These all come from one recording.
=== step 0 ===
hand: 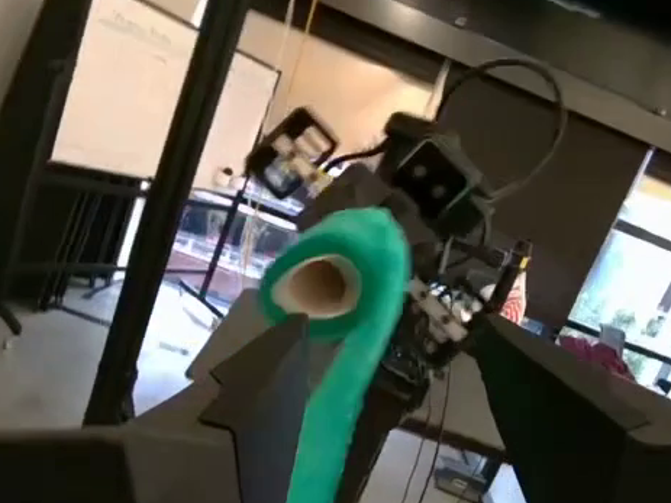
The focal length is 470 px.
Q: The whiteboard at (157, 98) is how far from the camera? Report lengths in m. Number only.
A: 2.76
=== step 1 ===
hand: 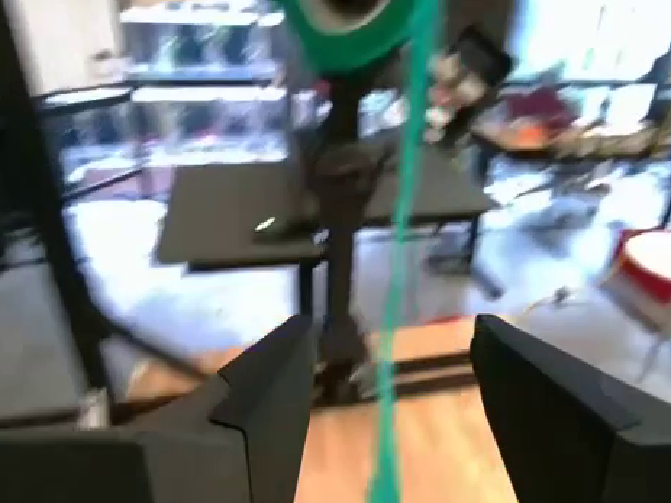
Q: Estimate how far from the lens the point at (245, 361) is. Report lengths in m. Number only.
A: 0.08
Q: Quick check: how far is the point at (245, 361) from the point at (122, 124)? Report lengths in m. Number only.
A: 3.55
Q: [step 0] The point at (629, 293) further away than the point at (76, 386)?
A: Yep.
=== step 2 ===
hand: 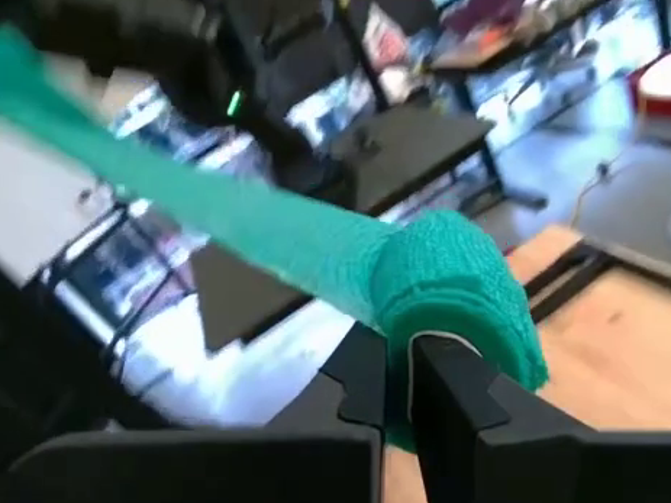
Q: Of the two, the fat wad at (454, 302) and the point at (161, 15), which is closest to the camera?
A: fat wad at (454, 302)
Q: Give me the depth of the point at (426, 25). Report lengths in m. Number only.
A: 3.12
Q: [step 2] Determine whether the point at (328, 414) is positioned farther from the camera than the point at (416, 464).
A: Nope.
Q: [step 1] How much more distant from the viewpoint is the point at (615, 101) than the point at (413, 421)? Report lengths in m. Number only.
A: 2.85
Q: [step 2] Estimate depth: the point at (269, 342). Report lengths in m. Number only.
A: 2.56
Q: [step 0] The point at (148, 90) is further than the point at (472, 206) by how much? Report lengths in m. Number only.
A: 2.38
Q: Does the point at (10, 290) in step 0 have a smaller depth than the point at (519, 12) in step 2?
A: Nope.
